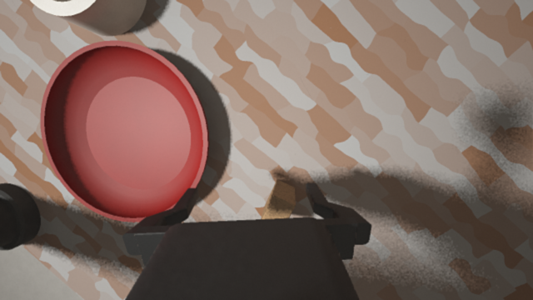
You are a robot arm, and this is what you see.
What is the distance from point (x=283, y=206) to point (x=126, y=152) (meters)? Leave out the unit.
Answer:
0.205
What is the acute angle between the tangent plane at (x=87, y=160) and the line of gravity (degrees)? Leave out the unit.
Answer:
65
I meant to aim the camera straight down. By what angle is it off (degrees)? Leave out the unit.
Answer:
11
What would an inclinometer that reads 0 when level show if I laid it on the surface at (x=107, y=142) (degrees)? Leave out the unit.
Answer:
0
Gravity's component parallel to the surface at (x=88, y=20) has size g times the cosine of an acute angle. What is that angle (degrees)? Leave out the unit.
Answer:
0
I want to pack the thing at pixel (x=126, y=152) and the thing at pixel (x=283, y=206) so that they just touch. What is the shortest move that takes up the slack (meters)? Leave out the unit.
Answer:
0.076
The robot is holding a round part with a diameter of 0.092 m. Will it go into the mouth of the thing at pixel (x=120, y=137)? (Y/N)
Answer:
Y
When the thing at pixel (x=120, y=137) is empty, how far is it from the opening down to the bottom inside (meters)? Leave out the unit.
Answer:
0.025
